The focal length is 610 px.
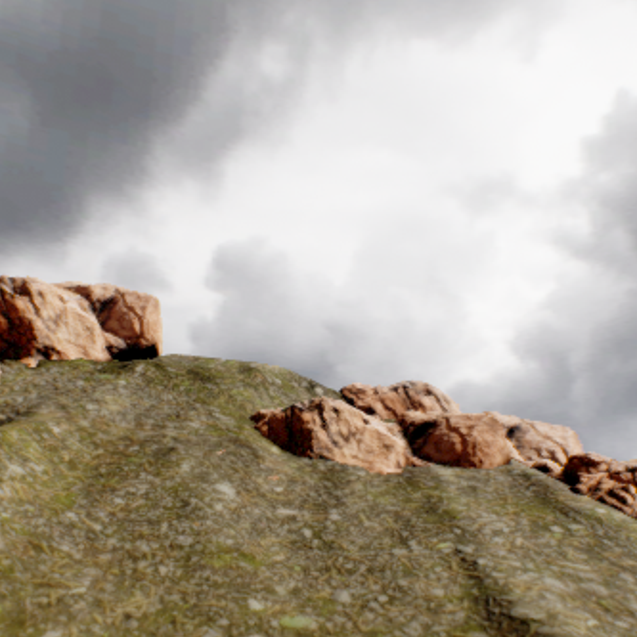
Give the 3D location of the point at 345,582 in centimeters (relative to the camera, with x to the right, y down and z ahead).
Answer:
(146, 1495, 3272)

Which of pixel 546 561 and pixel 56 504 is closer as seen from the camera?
pixel 546 561

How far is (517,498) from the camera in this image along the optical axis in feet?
151

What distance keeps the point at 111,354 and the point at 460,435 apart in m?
45.4

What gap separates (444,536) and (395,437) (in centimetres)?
2051

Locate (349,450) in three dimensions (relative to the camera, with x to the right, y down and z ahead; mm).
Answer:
(2815, 12920, 56912)

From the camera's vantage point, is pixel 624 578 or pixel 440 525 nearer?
pixel 624 578

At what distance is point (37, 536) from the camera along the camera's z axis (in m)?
33.2

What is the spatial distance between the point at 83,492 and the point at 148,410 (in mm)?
22003

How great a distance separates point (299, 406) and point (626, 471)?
30703 millimetres

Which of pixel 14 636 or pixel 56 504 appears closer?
pixel 14 636

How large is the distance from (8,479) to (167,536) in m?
11.2

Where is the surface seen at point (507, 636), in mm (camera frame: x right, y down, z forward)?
(8484, 14431, 26241)

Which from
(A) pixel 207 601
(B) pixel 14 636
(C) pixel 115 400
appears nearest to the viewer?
(B) pixel 14 636

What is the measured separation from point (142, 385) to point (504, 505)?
42.5 meters

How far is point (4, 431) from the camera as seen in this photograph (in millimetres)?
43279

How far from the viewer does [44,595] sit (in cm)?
2840

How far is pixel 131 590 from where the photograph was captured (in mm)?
30200

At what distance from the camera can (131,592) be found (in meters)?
30.0

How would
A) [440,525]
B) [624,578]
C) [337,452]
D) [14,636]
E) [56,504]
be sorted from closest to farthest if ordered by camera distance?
1. [14,636]
2. [624,578]
3. [56,504]
4. [440,525]
5. [337,452]

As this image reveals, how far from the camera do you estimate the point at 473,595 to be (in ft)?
99.4

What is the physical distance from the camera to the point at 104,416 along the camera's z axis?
57598 millimetres

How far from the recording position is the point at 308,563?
34.8m
